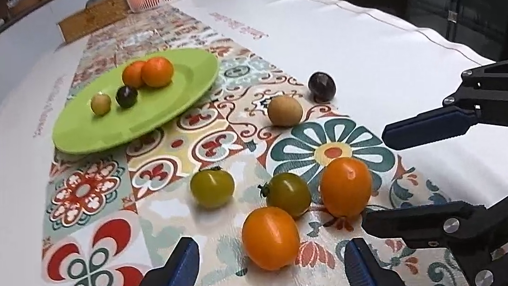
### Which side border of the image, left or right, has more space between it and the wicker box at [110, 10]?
right

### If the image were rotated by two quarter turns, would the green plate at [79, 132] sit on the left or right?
right

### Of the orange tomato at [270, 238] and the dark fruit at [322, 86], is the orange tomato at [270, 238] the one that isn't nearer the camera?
no

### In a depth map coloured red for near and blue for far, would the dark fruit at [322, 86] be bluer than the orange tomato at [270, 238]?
yes

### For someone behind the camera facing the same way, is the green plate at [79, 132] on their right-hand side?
no

